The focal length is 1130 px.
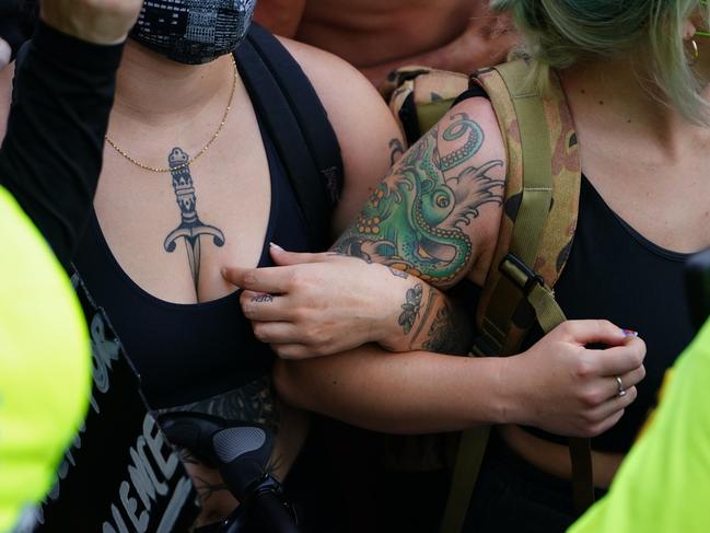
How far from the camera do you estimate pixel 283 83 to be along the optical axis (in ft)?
7.43

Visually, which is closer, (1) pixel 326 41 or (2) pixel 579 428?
(2) pixel 579 428

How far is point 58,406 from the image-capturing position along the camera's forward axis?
3.29 ft

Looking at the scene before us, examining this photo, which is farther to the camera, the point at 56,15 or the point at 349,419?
the point at 349,419

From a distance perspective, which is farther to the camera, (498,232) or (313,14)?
(313,14)

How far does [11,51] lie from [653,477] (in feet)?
5.46

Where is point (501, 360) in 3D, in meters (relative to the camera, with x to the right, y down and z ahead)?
(0.27, 0.17, 2.08)

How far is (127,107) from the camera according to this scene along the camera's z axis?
217cm

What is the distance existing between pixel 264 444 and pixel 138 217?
1.58 ft

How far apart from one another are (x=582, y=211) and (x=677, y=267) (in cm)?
20

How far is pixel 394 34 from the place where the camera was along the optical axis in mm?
2918

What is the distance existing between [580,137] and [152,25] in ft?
2.67

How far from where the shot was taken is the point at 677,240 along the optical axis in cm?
211

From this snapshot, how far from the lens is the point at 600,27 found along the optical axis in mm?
2053

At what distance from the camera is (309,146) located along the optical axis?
7.34 ft

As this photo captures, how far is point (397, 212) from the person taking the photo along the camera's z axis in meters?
2.10

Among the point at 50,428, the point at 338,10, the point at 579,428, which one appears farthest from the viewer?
the point at 338,10

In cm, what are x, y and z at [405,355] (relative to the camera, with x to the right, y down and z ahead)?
(9, 17, 214)

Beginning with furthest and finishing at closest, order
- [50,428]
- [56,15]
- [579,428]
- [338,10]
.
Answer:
[338,10]
[579,428]
[56,15]
[50,428]

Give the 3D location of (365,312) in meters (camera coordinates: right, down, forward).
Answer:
(0.02, 0.08, 2.05)

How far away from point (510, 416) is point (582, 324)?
216 millimetres

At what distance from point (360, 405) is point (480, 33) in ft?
4.02

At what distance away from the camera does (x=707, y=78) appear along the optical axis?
2.14 metres
